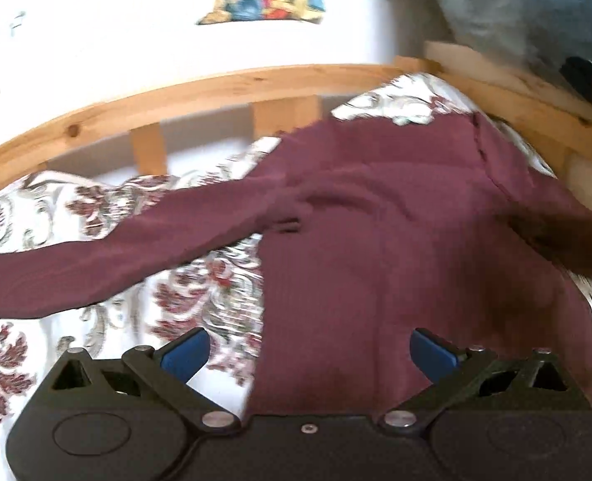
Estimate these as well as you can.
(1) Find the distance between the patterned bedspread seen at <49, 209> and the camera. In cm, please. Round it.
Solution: 32
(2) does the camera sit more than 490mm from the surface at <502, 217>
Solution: nope
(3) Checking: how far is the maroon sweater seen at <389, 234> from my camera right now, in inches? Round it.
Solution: 13
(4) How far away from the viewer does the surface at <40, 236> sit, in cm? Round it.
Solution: 30
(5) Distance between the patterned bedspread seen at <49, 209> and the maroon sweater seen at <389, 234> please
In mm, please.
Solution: 435
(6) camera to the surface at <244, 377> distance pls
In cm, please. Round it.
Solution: 24
